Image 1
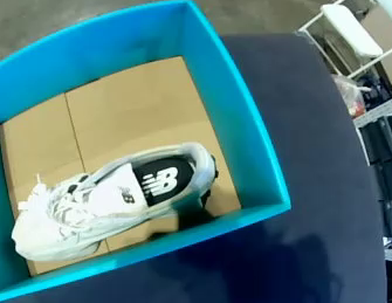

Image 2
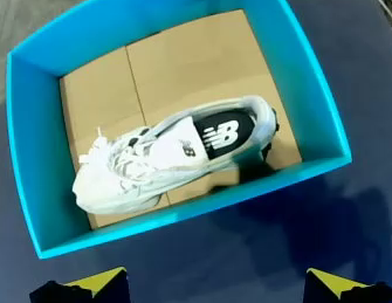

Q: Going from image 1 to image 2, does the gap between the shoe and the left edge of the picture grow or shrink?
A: Grow
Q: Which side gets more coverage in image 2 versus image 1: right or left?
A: Left
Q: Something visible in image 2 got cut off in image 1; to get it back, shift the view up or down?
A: Down
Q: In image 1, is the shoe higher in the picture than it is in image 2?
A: No
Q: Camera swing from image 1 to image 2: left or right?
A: Left
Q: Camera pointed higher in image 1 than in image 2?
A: Yes
